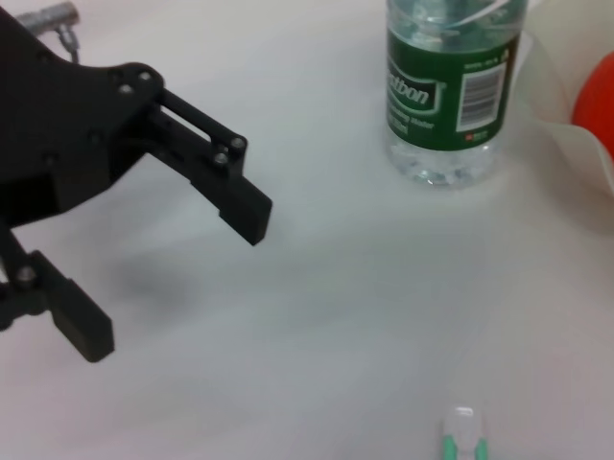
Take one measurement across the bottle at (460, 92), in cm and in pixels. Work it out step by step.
True size ~ 5.4 cm
Endpoints: (388, 92), (508, 92)
Size in pixels = 508 - 388 = 120 px
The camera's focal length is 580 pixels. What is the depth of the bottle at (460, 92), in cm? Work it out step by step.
Distance from the camera = focal length * true size / size in pixels = 580 * 5.4 / 120 = 26.1 cm
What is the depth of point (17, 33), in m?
0.183
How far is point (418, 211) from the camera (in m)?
0.293
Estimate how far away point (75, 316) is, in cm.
16.2
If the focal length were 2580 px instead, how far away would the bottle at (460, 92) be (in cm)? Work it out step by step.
Distance from the camera = focal length * true size / size in pixels = 2580 * 5.4 / 120 = 116.1 cm
